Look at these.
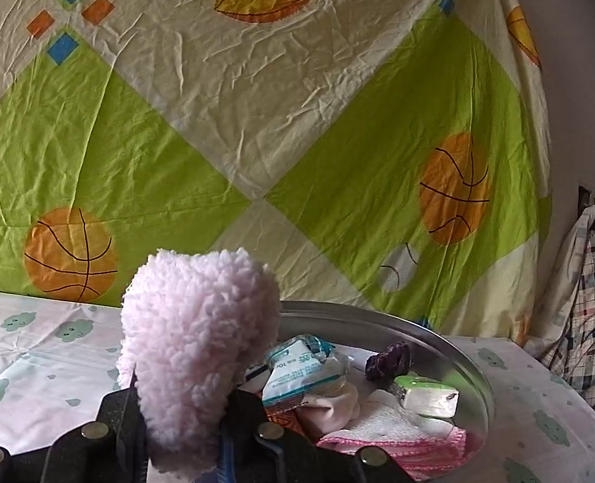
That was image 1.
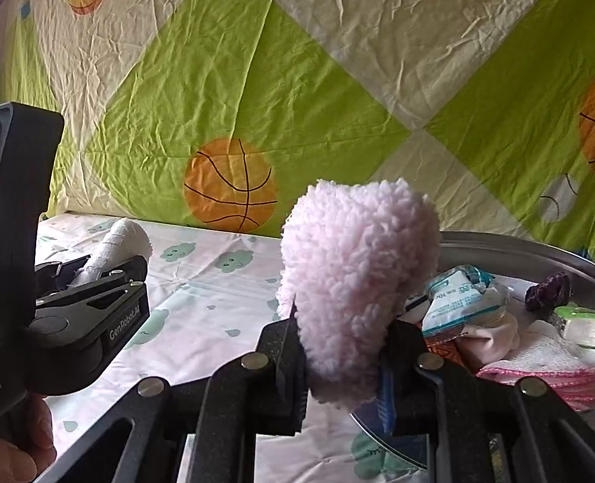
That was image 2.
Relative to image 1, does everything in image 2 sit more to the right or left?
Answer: right
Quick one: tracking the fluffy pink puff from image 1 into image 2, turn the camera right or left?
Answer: right
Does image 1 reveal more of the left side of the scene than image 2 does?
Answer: no
